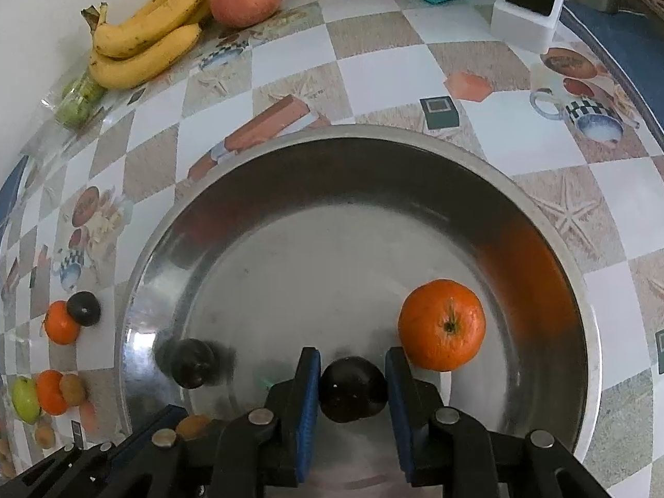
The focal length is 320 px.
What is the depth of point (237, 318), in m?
0.165
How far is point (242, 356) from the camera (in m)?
0.160
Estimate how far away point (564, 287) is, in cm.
10.6
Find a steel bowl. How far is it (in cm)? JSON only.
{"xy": [154, 251], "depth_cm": 14.9}
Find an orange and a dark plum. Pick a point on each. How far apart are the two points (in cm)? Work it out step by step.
Orange: pixel (441, 325), depth ≈ 11.6 cm
Dark plum: pixel (352, 388), depth ≈ 11.1 cm
Offset in the image plane ≈ 4.1 cm
Depth offset = 11.6 - 11.1 = 0.5 cm
Straight-line distance = sqrt(offset in the image plane^2 + depth offset^2) = sqrt(4.1^2 + 0.5^2) = 4.1 cm
